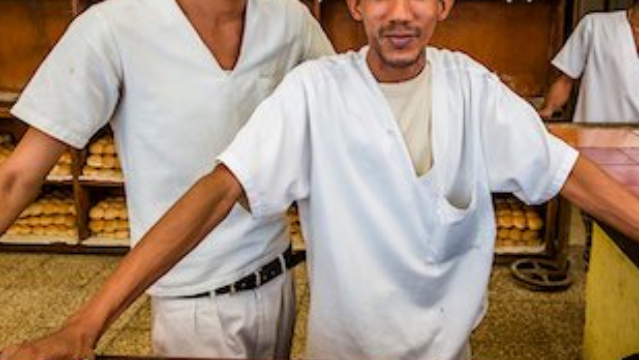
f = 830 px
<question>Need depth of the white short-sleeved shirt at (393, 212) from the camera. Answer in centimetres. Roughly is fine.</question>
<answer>From the viewpoint of this photo, the white short-sleeved shirt at (393, 212) is 151 cm away.</answer>
